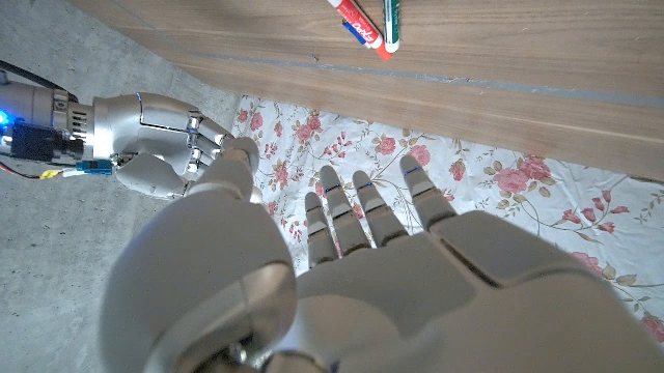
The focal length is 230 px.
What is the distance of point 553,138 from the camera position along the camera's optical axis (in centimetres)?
40.5

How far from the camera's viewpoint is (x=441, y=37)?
270mm

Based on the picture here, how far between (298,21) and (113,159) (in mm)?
284

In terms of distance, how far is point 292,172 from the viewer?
80.6 centimetres

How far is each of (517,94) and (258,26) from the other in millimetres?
403

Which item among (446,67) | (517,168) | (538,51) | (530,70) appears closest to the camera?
(538,51)

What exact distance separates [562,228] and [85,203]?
123.2cm

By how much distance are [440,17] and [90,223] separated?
1005 millimetres

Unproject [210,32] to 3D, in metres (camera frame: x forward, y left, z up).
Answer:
(0.463, 0.235, 0.295)

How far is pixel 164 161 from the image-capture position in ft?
0.88

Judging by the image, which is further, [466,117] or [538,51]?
[466,117]

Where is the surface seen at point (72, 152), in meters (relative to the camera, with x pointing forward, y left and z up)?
(0.231, 0.256, 0.036)

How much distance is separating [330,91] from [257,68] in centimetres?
18.9

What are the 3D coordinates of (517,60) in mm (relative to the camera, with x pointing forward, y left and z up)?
(264, -219, 139)

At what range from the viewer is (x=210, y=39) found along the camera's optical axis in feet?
1.63

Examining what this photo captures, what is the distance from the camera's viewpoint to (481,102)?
0.37 metres

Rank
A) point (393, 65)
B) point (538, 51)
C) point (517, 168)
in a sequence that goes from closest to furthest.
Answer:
1. point (538, 51)
2. point (393, 65)
3. point (517, 168)

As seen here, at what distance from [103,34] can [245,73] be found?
399 mm

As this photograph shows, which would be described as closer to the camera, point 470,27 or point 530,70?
point 470,27

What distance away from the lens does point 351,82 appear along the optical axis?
0.47m

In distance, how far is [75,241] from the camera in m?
0.69

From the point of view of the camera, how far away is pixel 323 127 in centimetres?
75.3

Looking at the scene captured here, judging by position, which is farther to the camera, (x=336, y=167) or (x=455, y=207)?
(x=336, y=167)
